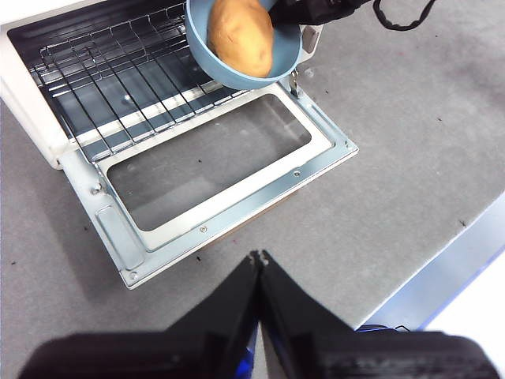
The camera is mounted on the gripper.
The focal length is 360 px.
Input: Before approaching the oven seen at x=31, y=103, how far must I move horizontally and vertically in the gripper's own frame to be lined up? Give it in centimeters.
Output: 19.1cm left, 3.3cm up
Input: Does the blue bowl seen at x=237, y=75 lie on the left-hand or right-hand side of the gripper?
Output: left
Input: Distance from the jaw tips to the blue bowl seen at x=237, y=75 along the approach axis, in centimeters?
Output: 25.4cm
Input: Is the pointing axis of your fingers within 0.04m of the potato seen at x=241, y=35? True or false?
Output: false
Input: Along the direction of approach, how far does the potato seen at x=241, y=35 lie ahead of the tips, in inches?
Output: 10.5in
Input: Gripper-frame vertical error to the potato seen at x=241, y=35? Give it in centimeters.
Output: 8.8cm up
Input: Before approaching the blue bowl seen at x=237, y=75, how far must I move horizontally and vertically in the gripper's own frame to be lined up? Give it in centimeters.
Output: 2.1cm left, 5.3cm up
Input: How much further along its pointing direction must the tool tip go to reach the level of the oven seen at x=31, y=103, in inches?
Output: 8.0in
